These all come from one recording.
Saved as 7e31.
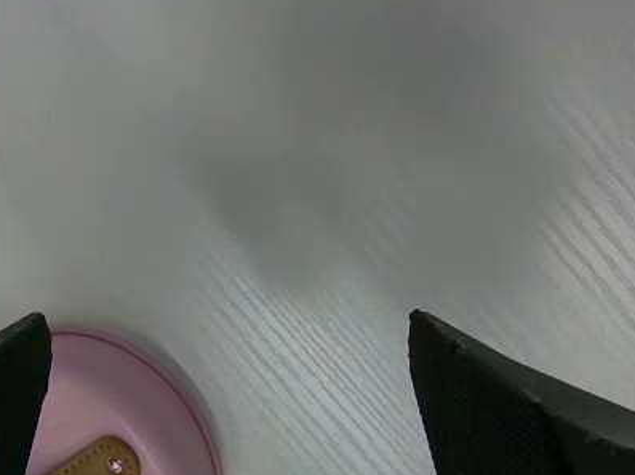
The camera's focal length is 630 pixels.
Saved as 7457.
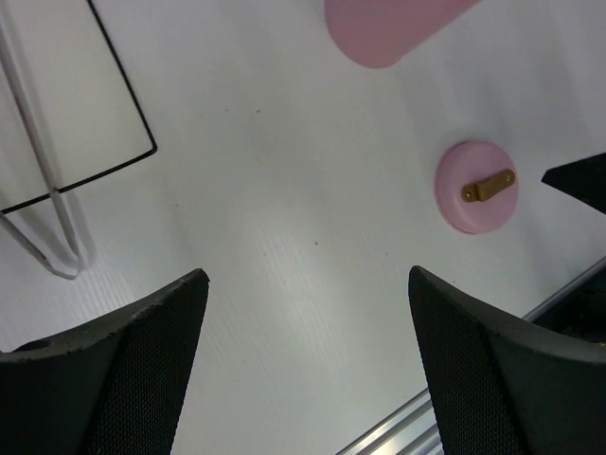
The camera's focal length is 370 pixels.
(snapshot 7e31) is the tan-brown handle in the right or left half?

left

